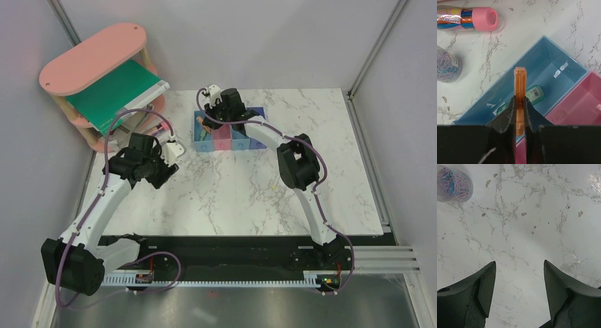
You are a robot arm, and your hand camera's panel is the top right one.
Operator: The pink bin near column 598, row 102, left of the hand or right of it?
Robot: right
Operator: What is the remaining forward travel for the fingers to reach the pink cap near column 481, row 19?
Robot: about 16.3 cm
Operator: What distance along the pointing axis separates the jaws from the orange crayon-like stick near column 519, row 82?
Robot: about 0.5 cm
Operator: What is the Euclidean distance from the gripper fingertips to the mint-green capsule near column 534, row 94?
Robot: about 6.7 cm
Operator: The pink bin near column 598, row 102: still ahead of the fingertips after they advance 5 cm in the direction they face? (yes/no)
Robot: no
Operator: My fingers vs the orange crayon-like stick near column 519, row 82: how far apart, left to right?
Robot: 0.1 cm left
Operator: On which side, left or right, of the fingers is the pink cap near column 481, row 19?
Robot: left
